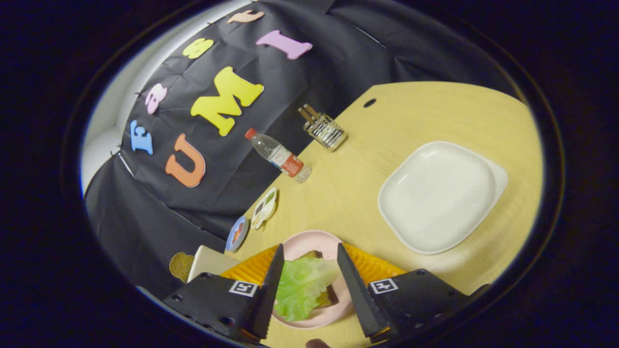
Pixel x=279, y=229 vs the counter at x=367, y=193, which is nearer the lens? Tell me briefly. Pretty sure it's the counter at x=367, y=193.
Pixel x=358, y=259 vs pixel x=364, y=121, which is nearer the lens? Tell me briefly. Pretty sure it's pixel x=358, y=259.
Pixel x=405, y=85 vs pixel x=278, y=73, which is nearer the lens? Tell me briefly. Pretty sure it's pixel x=405, y=85.
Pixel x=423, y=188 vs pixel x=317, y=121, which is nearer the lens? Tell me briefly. Pretty sure it's pixel x=423, y=188.
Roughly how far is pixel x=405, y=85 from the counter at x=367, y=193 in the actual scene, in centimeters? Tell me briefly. They're about 49.5 centimetres apart.
